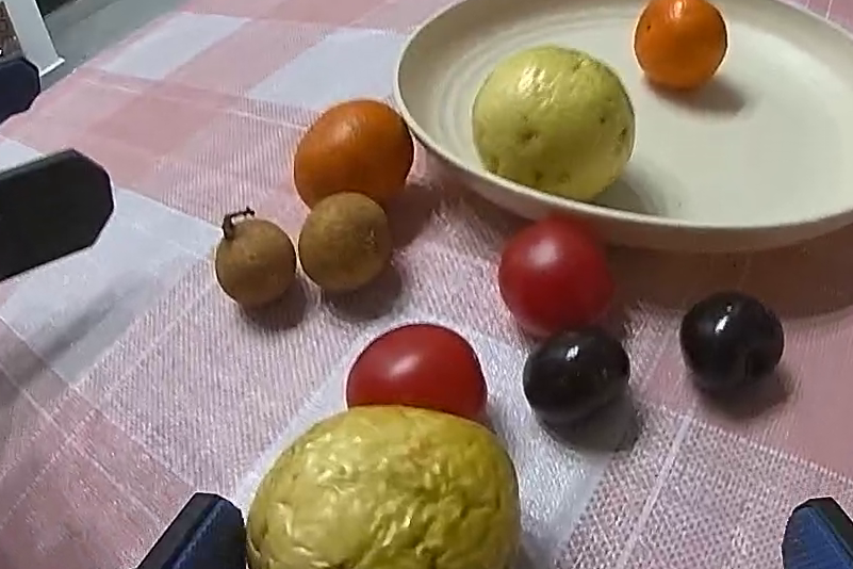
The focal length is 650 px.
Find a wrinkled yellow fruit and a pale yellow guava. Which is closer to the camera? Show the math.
Wrinkled yellow fruit: pixel (384, 537), depth ~ 9.4 cm
Pale yellow guava: pixel (555, 119), depth ~ 17.0 cm
Depths: 9.4 < 17.0
Closer: wrinkled yellow fruit
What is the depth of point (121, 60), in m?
0.336
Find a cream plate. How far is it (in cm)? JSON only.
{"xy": [824, 119], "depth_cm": 22.9}
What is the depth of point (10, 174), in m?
0.085
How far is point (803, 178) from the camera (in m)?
0.207
